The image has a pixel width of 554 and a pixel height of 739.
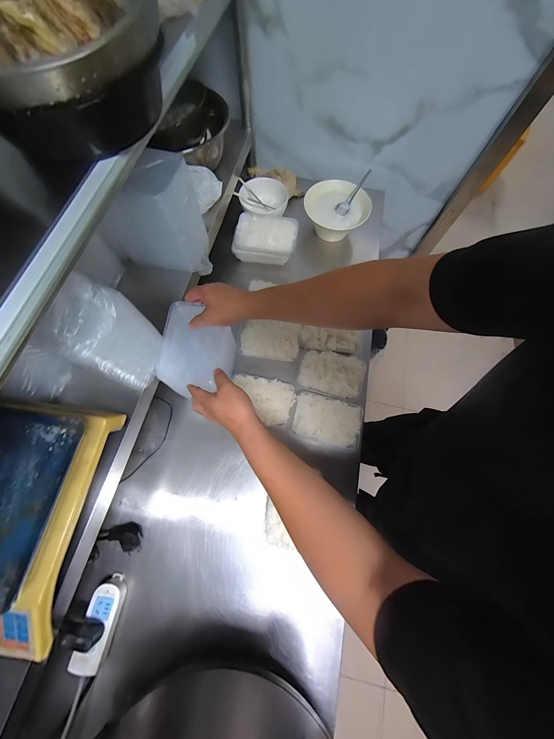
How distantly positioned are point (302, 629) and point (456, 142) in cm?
129.5

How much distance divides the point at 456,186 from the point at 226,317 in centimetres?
99.0

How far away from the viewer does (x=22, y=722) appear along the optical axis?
0.453 m

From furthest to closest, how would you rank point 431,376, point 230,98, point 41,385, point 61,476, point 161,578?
1. point 431,376
2. point 230,98
3. point 161,578
4. point 41,385
5. point 61,476

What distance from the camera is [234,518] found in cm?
55.3

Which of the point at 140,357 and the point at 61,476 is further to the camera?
the point at 140,357

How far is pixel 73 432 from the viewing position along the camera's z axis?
0.382 metres

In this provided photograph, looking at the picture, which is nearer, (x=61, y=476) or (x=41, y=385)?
(x=61, y=476)

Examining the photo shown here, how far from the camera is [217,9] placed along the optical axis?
1.831ft

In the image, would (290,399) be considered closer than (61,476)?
No

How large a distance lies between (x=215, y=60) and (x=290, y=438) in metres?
0.959

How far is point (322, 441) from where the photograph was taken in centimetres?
58.8

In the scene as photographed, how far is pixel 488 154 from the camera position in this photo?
82.3 cm

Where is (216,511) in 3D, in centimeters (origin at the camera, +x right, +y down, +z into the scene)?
(-13.2, 31.0, 55.1)

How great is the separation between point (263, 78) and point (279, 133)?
5.67 inches

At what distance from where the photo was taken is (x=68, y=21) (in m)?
0.284

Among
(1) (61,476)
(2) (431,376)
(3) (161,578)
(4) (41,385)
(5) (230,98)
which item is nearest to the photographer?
(1) (61,476)

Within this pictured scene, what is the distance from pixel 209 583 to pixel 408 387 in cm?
125.7

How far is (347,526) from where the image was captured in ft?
0.886

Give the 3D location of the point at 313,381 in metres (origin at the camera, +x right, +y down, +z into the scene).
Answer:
(0.090, 0.030, 0.625)

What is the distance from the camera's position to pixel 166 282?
729mm

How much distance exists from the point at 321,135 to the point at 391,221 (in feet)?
1.375

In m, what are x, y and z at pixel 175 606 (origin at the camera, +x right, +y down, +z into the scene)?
(-0.201, 0.470, 0.502)
